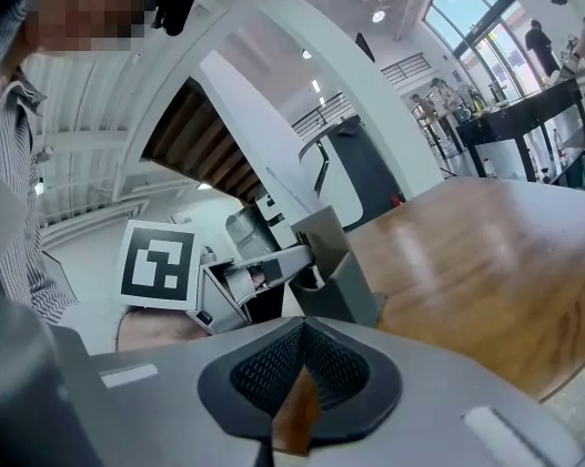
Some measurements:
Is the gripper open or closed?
Open

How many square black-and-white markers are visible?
One

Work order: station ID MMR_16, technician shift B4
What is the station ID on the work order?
MMR_16

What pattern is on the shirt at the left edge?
Stripes

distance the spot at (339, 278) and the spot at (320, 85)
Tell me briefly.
approx 7.55 m

